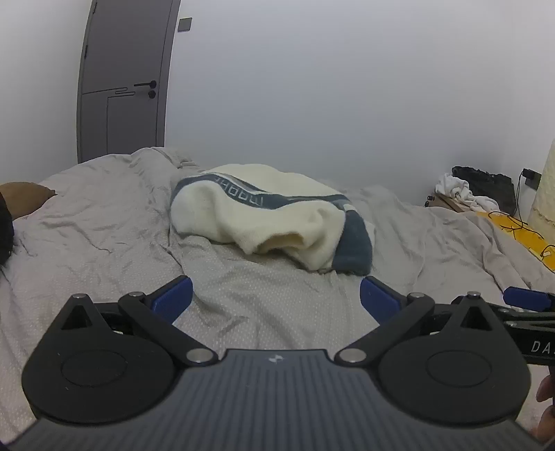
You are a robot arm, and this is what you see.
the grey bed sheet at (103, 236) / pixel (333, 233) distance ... 51 centimeters
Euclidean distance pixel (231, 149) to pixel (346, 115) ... 71 centimeters
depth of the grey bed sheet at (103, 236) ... 50 centimeters
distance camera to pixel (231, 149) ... 155 centimeters
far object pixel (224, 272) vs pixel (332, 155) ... pixel (332, 155)
